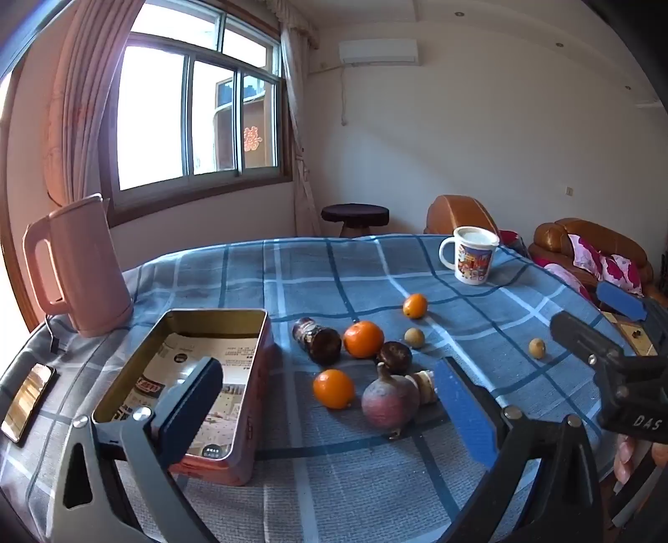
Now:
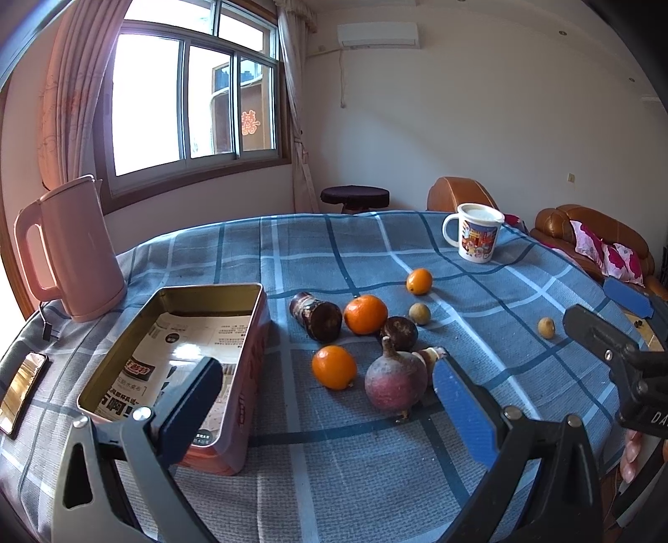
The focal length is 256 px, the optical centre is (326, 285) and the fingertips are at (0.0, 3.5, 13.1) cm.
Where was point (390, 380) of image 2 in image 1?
[384, 401]
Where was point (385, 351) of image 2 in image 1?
[380, 376]
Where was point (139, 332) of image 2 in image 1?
[149, 351]
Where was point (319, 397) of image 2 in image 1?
[319, 415]
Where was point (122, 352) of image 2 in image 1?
[133, 370]
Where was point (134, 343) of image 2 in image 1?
[144, 362]
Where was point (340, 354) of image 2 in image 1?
[339, 377]
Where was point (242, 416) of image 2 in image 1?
[250, 433]
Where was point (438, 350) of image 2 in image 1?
[430, 374]
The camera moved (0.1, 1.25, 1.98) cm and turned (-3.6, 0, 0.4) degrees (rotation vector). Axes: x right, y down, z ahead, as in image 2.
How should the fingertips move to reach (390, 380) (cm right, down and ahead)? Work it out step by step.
In image 1: (384, 401)
Lens distortion: small
Without the rotation = (384, 401) rotated by (3.6, 0, -0.4) degrees = (383, 382)
Shift in x = 383 − 390 = -7 px, too small to triangulate
Depth ≈ 17.4 cm
Right of the camera ≈ 4.6 cm
Down from the camera ≈ 6.9 cm
From the fingertips = (right, down, depth) − fingertips = (4.6, 6.9, 17.4) − (0.0, 3.5, 13.1) = (4.6, 3.4, 4.3) cm
Between the fingers? no
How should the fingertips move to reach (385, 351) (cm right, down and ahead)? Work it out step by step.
In image 1: (380, 376)
Lens distortion: small
Without the rotation = (380, 376) rotated by (3.6, 0, -0.4) degrees = (379, 358)
Shift in y = 358 − 351 = 7 px, too small to triangulate
Depth ≈ 18.8 cm
Right of the camera ≈ 4.6 cm
Down from the camera ≈ 5.1 cm
From the fingertips = (right, down, depth) − fingertips = (4.6, 5.1, 18.8) − (0.0, 3.5, 13.1) = (4.6, 1.6, 5.7) cm
Between the fingers? no
